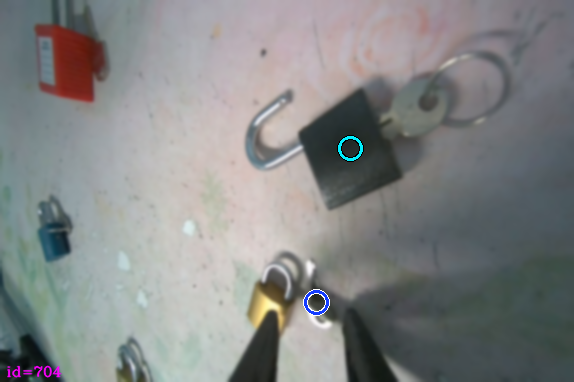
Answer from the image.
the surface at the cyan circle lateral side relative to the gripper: right
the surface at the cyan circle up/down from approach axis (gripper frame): up by 6.7 centimeters
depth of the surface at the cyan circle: 7.5 centimeters
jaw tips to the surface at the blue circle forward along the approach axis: 1.0 centimeters
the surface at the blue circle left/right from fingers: right by 0.5 centimeters
